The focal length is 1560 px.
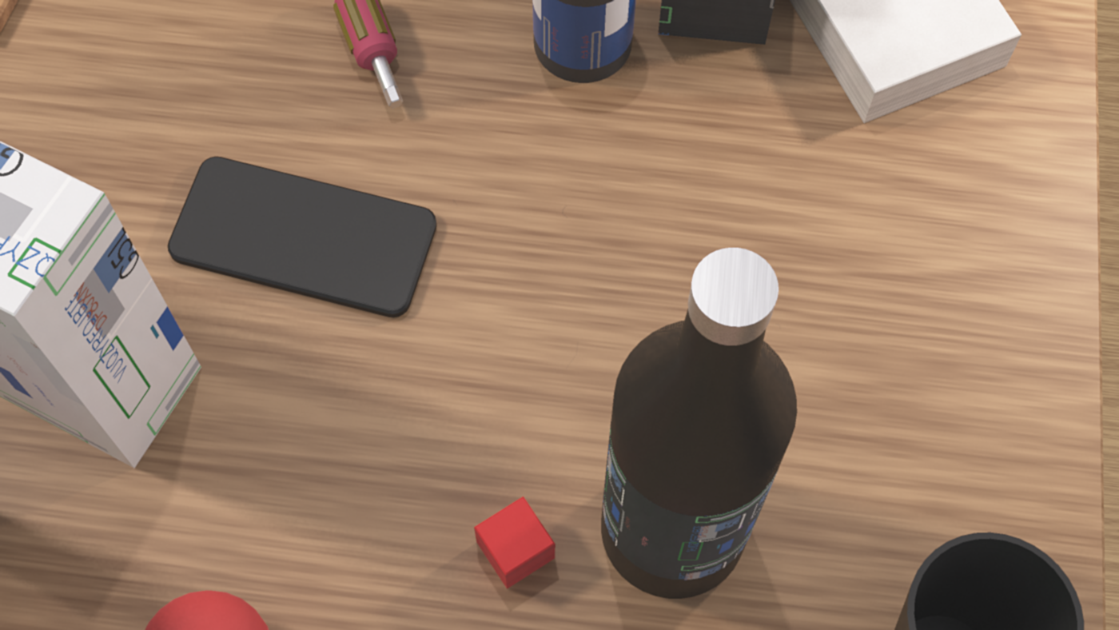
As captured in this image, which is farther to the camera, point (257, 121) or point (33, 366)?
point (257, 121)

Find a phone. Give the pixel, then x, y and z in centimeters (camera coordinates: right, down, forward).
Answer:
[303,236], at (-14.3, -4.4, 87.3)

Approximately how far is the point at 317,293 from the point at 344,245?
32mm

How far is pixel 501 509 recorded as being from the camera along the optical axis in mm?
819

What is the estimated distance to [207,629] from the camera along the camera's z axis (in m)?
0.734

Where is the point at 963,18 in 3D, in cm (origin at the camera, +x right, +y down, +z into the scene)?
(23.3, -17.1, 90.1)

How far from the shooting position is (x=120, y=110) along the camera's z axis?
3.002ft

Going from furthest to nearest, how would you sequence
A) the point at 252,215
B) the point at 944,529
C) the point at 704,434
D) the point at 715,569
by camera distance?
the point at 252,215
the point at 944,529
the point at 715,569
the point at 704,434

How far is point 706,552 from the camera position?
28.29 inches

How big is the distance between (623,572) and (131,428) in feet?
0.862

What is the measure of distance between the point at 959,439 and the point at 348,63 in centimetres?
41.3

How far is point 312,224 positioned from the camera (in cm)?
87.6

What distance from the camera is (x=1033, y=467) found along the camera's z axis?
829 millimetres

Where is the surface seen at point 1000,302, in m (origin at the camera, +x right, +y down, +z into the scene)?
(0.245, -0.007, 0.868)

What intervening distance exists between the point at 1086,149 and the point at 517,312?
0.346m

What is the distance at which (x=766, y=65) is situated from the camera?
3.049ft

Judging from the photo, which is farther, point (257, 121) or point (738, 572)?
point (257, 121)

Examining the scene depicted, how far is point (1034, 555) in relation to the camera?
0.702 meters

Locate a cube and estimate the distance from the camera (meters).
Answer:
(515, 542), 0.781 meters
